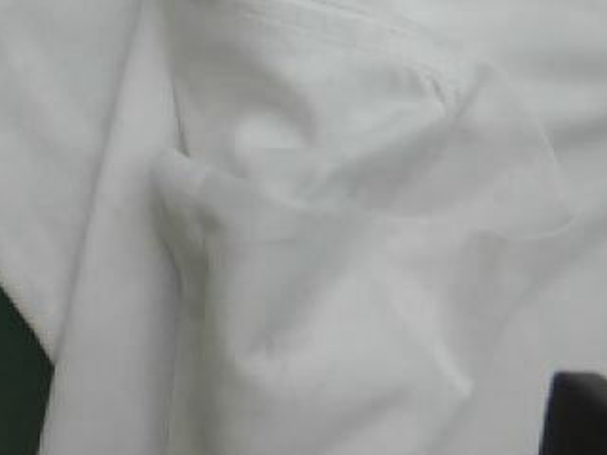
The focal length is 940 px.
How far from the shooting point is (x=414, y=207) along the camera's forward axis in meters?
0.254

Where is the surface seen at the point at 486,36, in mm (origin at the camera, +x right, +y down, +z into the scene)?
(47, -50, 249)

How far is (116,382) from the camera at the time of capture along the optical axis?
0.839 ft

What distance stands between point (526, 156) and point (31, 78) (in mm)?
133

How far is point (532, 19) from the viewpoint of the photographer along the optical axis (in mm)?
249

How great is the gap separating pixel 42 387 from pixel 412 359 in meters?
0.101

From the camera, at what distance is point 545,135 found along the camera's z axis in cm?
25.3

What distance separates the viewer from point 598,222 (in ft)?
0.839

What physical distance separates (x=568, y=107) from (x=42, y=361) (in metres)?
0.155

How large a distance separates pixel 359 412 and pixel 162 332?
0.057 metres

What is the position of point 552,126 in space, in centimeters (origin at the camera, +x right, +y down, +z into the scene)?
(6.4, -2.7, 25.2)

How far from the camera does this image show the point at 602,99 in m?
0.252

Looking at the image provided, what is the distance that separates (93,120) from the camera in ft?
0.813

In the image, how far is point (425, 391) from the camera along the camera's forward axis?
0.259 m

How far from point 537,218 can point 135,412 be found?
0.120 metres

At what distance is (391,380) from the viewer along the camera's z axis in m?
0.258

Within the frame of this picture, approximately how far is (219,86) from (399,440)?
0.107 metres

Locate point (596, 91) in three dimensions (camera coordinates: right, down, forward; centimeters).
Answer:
(7.5, -3.5, 25.2)
